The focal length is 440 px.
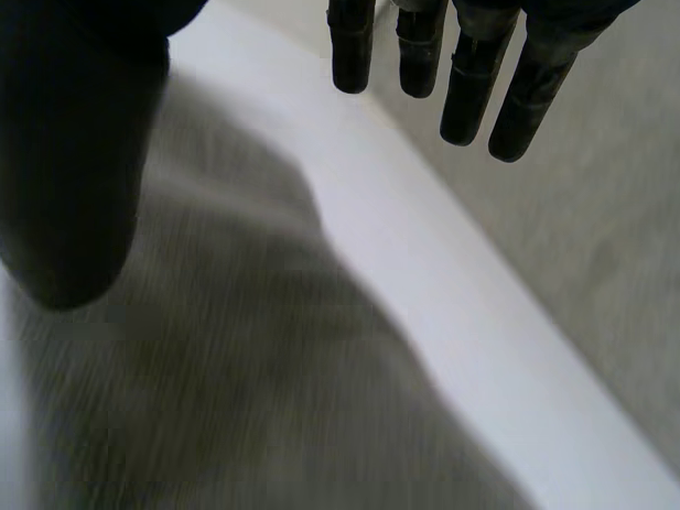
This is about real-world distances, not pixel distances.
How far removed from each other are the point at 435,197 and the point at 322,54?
38.6cm

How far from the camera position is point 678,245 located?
51.9cm

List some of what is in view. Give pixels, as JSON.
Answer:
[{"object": "cloth", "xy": [238, 384]}]

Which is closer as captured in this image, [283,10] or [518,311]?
[518,311]

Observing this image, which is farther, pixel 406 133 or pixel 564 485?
pixel 406 133

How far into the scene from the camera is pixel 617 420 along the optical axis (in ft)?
1.714

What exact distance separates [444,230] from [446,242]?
0.095 ft

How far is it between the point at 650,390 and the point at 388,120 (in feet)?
1.826

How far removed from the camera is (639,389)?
54.0 centimetres

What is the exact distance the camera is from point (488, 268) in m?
0.591

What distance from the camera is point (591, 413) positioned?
1.593ft

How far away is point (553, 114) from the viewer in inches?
24.20

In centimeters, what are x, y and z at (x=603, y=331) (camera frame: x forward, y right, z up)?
(56.8, 34.3, -9.9)

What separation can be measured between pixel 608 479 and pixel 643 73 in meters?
0.480

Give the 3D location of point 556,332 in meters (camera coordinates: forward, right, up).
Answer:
(0.592, 0.293, -0.105)

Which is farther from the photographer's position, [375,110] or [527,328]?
[375,110]

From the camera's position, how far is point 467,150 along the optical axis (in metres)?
0.700

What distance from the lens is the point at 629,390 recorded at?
0.547 meters
